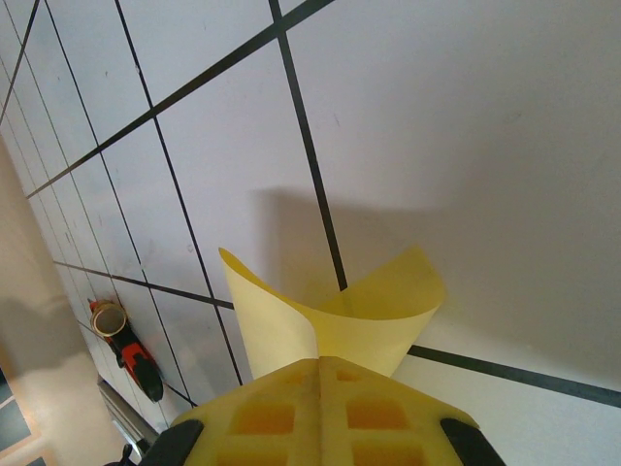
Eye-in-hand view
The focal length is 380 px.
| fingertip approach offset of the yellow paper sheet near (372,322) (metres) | 0.012 |
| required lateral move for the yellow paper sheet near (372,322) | right |
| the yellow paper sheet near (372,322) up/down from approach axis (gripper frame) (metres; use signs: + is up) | 0.008 |
